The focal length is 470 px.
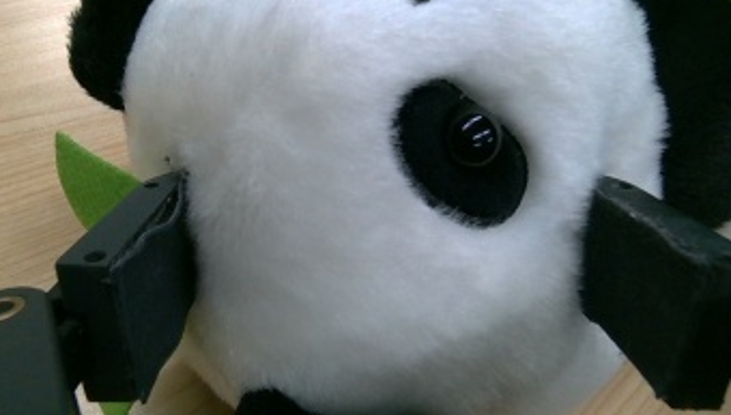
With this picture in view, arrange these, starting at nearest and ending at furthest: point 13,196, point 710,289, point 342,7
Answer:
point 710,289
point 342,7
point 13,196

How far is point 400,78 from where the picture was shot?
0.078m

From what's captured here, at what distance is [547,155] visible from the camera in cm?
7.8

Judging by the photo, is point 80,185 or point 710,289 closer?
point 710,289

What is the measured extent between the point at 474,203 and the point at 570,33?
3.5 centimetres

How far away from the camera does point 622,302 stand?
75mm

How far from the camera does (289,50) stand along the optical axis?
8.3cm

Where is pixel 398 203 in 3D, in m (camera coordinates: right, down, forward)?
(0.005, -0.001, 0.075)

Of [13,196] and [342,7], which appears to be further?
[13,196]

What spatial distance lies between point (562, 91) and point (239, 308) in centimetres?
6.6

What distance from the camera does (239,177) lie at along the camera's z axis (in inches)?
3.41

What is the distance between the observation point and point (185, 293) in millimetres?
86

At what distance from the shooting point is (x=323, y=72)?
3.16 inches

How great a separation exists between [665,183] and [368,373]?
0.222ft

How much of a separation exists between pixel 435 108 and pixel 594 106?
0.026m

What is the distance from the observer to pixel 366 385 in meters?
0.076

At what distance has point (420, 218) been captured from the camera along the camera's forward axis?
7.5cm

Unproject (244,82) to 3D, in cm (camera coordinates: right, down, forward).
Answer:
(-2.3, -2.4, 8.8)

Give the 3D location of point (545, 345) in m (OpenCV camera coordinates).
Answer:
(0.031, 0.024, 0.084)

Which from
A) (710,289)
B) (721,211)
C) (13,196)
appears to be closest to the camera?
(710,289)

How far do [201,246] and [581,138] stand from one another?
0.225ft

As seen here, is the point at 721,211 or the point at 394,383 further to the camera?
the point at 721,211
